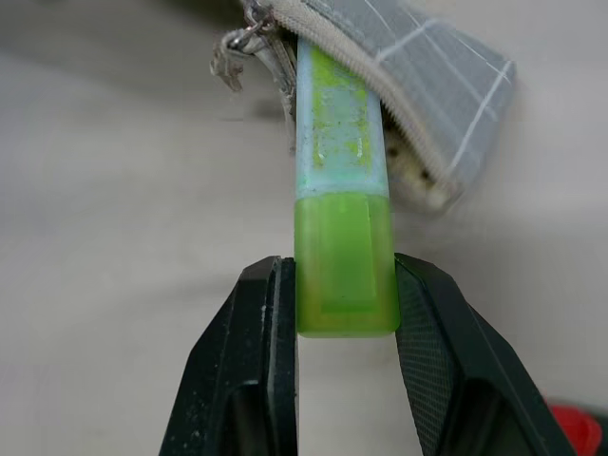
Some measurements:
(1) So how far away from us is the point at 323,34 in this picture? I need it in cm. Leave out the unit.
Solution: 10.2
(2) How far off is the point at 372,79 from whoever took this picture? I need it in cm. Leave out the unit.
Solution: 10.2
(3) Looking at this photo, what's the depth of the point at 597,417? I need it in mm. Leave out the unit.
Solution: 141
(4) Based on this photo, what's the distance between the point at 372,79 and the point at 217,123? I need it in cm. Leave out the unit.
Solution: 10.0
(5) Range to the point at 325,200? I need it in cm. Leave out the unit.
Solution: 9.1
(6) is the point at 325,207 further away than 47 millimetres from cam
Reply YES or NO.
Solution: YES
